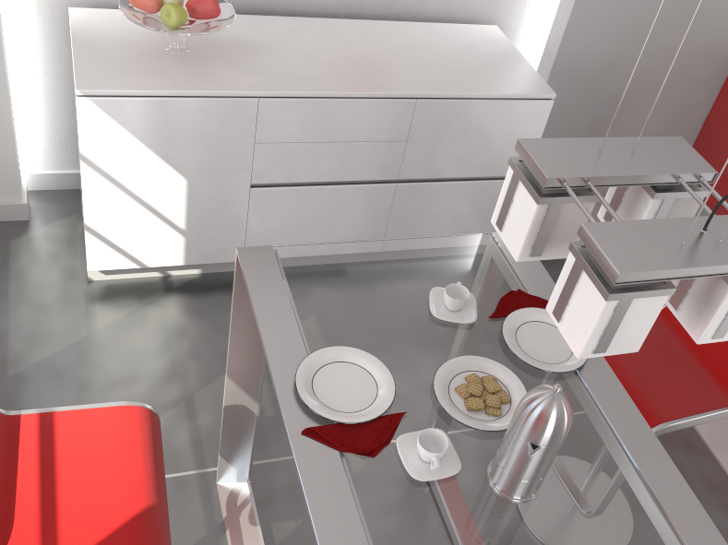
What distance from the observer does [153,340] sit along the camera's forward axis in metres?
3.09

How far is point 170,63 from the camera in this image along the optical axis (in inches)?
114

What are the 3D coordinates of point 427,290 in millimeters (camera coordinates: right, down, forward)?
(159, 44, 2030)

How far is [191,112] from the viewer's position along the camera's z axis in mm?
2844

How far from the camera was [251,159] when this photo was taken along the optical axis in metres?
3.05

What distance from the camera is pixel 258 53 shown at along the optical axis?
3.08 metres

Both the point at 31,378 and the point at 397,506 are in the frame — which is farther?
the point at 31,378

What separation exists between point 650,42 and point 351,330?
2.67 metres

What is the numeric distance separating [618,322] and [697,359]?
1506 mm

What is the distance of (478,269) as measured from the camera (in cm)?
213

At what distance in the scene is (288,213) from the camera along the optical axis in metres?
3.27

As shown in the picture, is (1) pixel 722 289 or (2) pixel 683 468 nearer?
(1) pixel 722 289

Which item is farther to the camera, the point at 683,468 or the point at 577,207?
the point at 683,468

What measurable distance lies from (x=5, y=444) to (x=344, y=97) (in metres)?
1.72

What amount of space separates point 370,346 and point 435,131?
61.1 inches

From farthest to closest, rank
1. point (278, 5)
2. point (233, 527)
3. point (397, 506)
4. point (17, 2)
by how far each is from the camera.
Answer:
point (278, 5) > point (17, 2) > point (233, 527) > point (397, 506)

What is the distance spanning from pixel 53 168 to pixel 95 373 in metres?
1.13

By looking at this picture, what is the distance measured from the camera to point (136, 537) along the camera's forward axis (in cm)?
170

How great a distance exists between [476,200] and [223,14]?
4.26 feet

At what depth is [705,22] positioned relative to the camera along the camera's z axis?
383 cm

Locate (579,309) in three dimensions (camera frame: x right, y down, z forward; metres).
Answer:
(0.29, 0.05, 1.07)

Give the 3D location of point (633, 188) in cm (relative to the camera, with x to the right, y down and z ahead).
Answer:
(42, -13, 126)

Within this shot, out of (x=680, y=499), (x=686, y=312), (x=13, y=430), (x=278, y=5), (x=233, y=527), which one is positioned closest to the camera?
(x=686, y=312)
